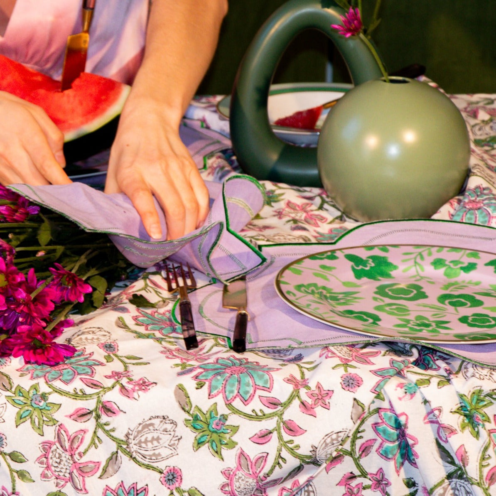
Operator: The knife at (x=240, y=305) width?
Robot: Approx. 1 inch
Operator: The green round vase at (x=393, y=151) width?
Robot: Approx. 8 inches
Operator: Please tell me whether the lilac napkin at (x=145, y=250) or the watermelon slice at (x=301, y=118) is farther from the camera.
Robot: The watermelon slice
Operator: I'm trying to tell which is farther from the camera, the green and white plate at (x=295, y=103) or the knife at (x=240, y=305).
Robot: The green and white plate
